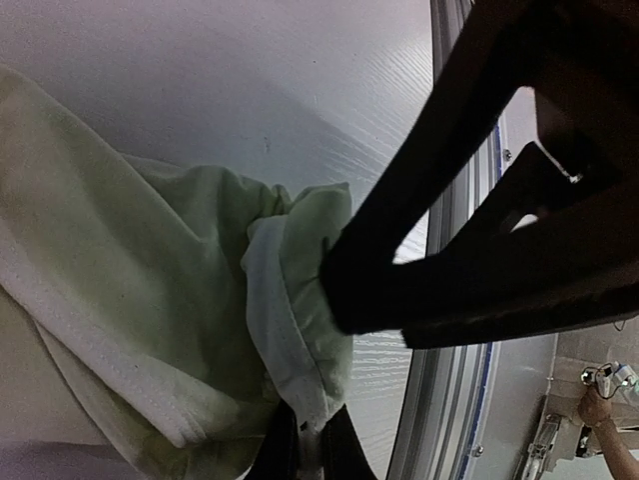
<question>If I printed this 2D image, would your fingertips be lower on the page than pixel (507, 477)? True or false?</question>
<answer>false</answer>
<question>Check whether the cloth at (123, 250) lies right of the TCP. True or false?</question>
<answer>false</answer>
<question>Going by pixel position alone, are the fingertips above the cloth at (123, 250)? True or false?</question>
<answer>false</answer>
